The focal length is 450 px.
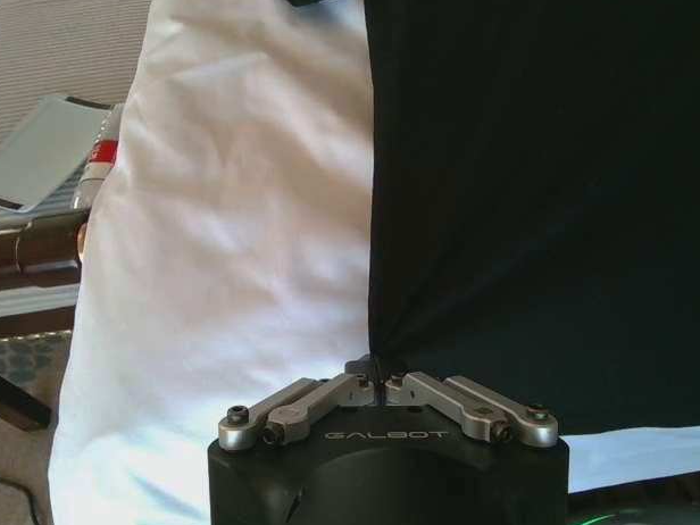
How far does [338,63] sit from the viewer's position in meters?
0.367

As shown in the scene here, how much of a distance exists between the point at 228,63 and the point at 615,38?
302 mm

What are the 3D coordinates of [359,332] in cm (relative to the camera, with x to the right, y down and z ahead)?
(0.6, 4.0, 25.6)

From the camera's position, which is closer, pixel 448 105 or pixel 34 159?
pixel 448 105

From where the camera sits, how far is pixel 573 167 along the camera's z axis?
289 mm

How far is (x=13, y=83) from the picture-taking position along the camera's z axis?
2.217 ft

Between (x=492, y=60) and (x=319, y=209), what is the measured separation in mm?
178

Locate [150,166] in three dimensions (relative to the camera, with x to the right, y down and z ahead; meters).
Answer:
(-0.146, -0.070, 0.326)

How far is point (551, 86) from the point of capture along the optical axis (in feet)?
1.043

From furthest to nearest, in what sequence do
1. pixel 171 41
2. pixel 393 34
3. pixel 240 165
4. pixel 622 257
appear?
1. pixel 171 41
2. pixel 393 34
3. pixel 240 165
4. pixel 622 257

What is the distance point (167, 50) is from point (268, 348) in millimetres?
300

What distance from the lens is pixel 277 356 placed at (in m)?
0.253

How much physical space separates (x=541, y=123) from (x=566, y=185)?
51 mm

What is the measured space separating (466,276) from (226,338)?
0.144 m

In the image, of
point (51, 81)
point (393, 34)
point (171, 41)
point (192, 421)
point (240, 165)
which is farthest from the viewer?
point (51, 81)

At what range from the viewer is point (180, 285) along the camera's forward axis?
274 millimetres

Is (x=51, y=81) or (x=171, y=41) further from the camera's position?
(x=51, y=81)

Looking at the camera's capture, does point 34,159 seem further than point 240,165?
Yes

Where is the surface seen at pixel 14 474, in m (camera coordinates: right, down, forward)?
(-0.620, 0.391, 0.816)

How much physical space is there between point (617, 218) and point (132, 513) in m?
0.328

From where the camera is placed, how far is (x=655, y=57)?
1.055 ft

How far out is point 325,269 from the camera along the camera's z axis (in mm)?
269

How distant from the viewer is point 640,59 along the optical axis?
1.058 feet
